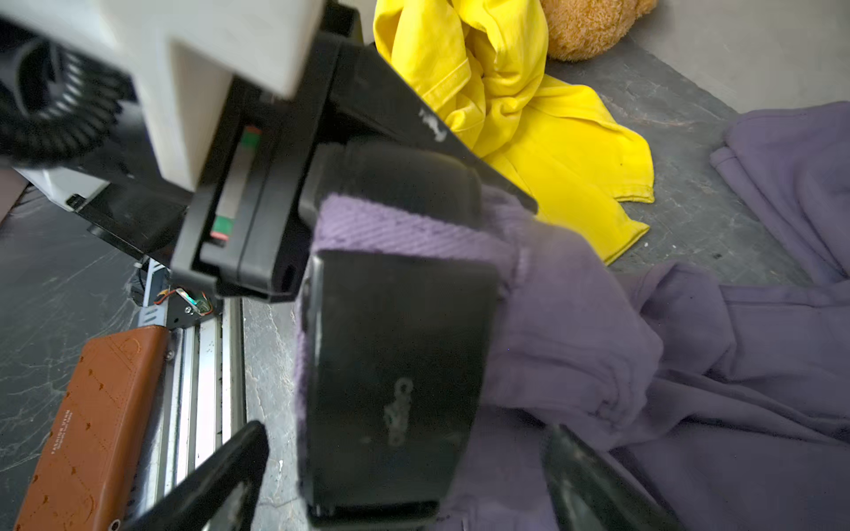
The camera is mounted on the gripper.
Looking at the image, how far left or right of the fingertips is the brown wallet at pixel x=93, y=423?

Left 32.9 cm

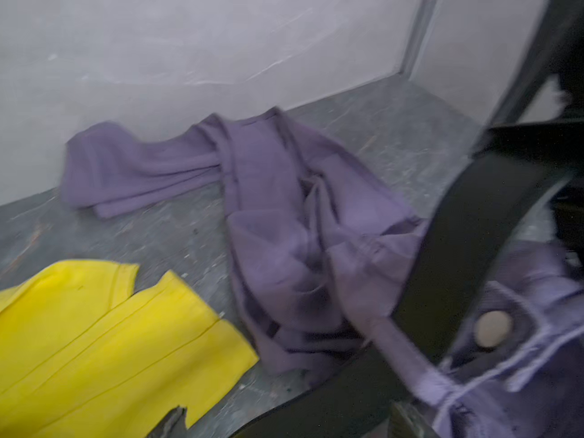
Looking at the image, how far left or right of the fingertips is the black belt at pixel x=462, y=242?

Right 7.0 cm

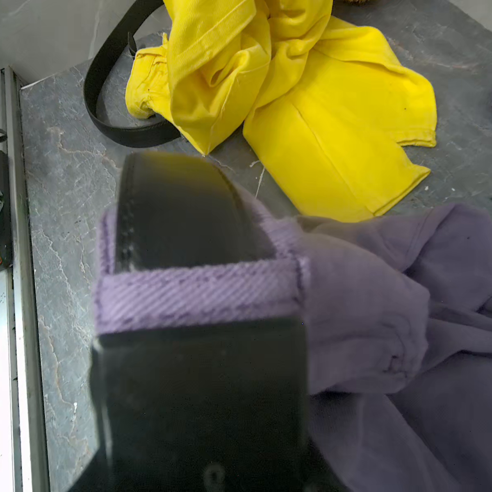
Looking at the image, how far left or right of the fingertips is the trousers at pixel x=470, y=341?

Right 21.3 cm

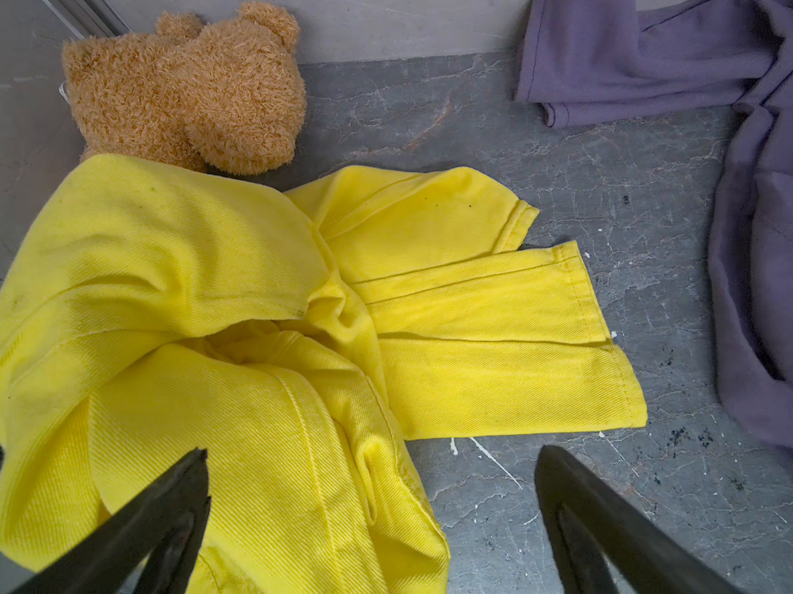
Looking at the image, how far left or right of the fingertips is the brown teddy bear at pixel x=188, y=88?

Left 15.9 cm

